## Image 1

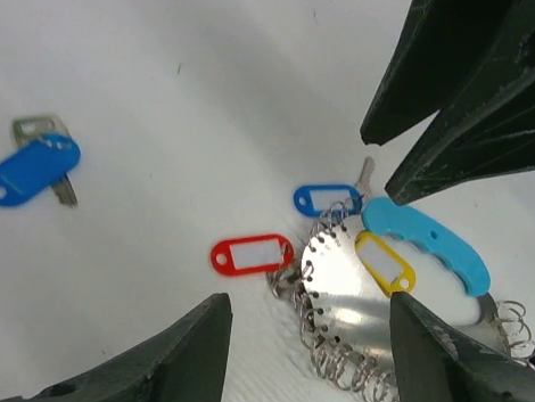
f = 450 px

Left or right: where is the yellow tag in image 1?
Right
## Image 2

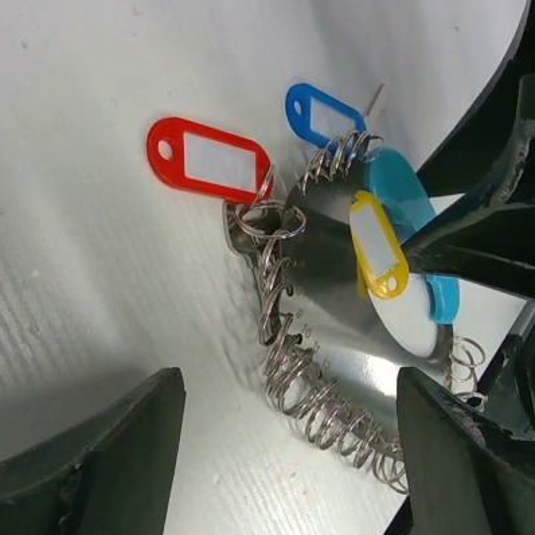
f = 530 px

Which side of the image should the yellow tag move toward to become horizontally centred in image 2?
Left
